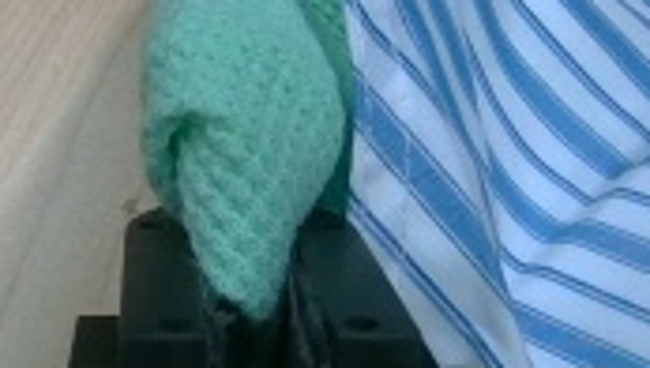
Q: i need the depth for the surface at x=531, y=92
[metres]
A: The surface at x=531, y=92 is at a depth of 0.13 metres.
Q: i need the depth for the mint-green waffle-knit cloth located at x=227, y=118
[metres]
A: The mint-green waffle-knit cloth located at x=227, y=118 is at a depth of 0.09 metres.
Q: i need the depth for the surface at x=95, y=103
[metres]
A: The surface at x=95, y=103 is at a depth of 0.16 metres.
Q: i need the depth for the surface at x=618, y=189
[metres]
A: The surface at x=618, y=189 is at a depth of 0.13 metres.
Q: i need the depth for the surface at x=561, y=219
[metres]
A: The surface at x=561, y=219 is at a depth of 0.13 metres.
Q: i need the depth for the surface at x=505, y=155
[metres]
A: The surface at x=505, y=155 is at a depth of 0.13 metres.
